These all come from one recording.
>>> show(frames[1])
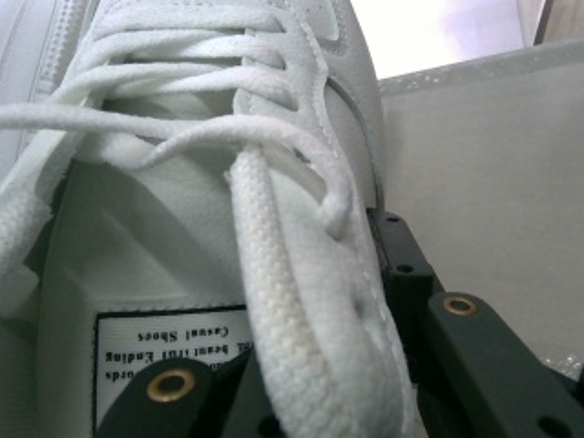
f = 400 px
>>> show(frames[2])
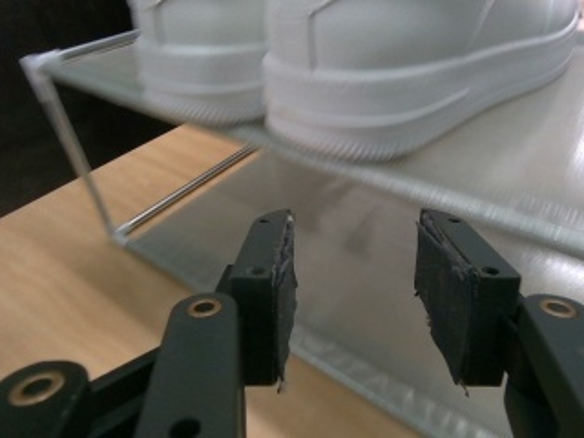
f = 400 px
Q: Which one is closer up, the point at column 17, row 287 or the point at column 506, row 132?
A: The point at column 506, row 132, it seems.
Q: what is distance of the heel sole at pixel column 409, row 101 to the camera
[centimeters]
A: It's 17.1 centimetres away.
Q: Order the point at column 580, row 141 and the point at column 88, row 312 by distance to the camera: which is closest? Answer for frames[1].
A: The closer one is the point at column 88, row 312.
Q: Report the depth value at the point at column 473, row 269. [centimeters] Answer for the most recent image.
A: Approximately 7.3 centimetres.
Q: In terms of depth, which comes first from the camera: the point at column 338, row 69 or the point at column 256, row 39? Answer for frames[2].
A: The point at column 338, row 69 is closest.
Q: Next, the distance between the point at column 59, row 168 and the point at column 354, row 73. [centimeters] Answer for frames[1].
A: That's roughly 8.9 centimetres.
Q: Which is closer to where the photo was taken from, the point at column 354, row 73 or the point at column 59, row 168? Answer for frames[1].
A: The point at column 59, row 168 sits closer.
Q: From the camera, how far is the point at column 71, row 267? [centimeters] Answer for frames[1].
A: It's roughly 9.9 centimetres from the lens.
